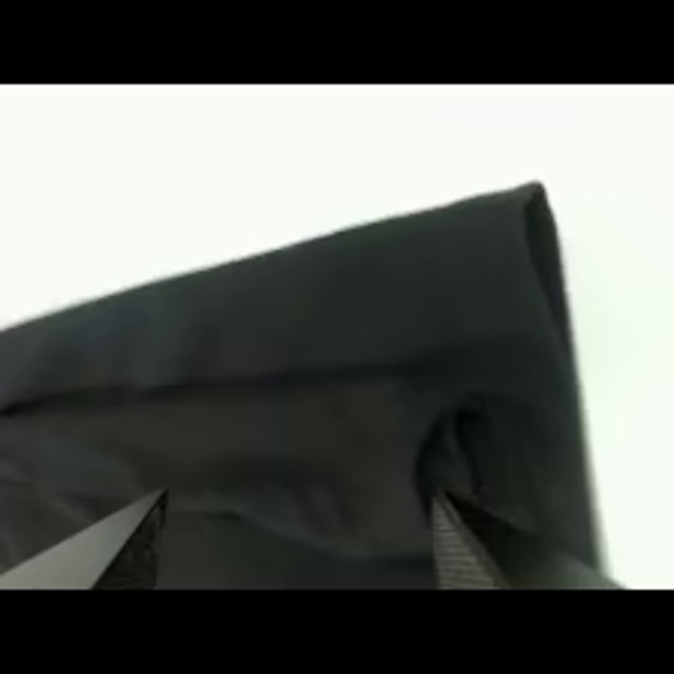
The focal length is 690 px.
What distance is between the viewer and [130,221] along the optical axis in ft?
0.89

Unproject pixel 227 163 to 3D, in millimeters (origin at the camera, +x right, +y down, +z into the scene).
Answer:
(-22, -70, 228)

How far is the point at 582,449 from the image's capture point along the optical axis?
7.26 inches

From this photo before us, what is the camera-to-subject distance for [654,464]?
0.566 feet

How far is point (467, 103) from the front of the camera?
171 mm

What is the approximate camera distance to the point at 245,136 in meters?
0.22

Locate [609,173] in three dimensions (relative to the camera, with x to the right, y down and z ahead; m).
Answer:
(0.072, -0.046, 0.157)

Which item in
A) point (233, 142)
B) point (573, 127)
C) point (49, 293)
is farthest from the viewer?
point (49, 293)

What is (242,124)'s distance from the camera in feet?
0.72

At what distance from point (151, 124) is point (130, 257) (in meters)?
0.06

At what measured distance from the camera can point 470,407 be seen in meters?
0.20

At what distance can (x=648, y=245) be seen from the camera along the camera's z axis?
0.16m

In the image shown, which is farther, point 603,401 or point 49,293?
point 49,293

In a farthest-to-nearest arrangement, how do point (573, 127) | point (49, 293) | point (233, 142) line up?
point (49, 293) > point (233, 142) > point (573, 127)

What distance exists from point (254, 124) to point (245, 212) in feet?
0.09

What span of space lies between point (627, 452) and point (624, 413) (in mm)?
11

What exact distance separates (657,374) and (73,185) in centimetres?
22.8

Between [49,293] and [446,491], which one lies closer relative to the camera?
[446,491]

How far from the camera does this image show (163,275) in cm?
26.8

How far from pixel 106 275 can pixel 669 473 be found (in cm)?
22.0

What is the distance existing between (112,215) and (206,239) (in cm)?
5.2

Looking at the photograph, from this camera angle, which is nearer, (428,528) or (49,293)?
(428,528)

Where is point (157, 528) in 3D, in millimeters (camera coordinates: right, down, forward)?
(-36, 41, 186)
